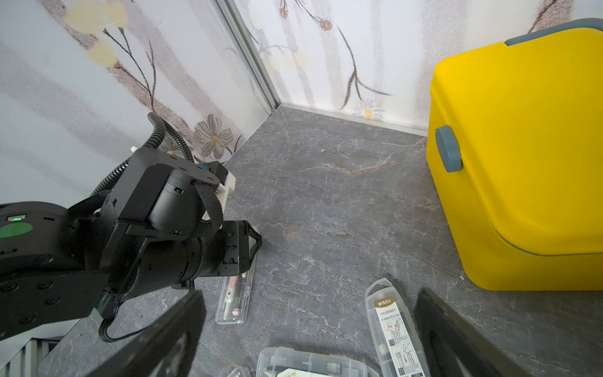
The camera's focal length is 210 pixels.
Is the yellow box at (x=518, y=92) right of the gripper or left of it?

right

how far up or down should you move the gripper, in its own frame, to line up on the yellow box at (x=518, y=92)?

71 mm up

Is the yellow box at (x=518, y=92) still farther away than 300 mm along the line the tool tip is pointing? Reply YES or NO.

NO

